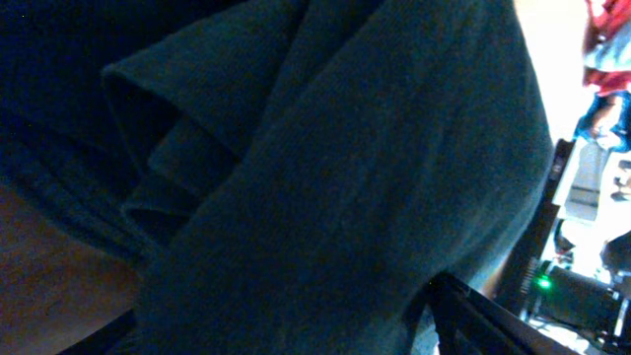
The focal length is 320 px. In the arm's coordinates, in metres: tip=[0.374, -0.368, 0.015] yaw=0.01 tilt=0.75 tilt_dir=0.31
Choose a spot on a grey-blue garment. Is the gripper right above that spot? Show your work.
Grey-blue garment: at (360, 106)
Spot straight below the gripper: (313, 291)
Offset right in the image: about -0.003 m
Offset up in the image: about 0.054 m
Image right, in the arm's axes = (cos(yaw), sin(yaw)) = (cos(0.01), sin(0.01)) = (1.000, 0.010)
Image up, in the arm's axes = (-sin(yaw), cos(yaw)) = (-0.010, 1.000)
Move = offset right * image right + offset up * image up = -0.003 * (1.000, 0.010) + 0.054 * (-0.010, 1.000) = (-0.004, 0.054) m
New position = tip + move = (0.374, -0.368) + (-0.004, 0.054) = (0.370, -0.314) m
Distance to move = sqrt((-0.004)^2 + 0.054^2) = 0.054 m
Lined up (within 0.02 m)? 0.054 >= 0.02, so no
